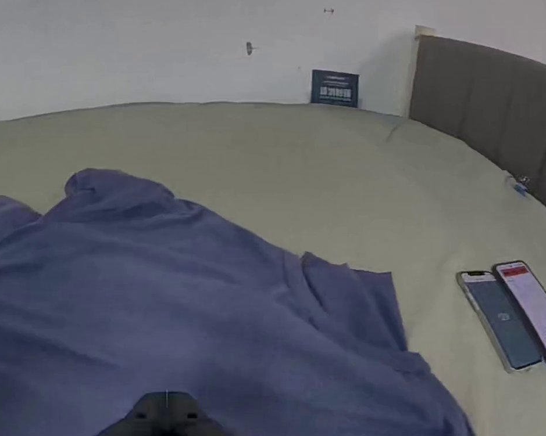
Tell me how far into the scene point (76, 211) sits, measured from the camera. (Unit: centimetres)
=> Depth: 33.9 centimetres.
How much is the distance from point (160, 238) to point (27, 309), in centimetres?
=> It comes to 15.7 centimetres.
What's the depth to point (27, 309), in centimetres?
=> Around 21.7 centimetres.
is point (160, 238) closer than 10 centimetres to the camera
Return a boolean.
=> False
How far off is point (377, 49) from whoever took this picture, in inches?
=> Roughly 43.3 inches.
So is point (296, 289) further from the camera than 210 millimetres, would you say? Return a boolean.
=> True
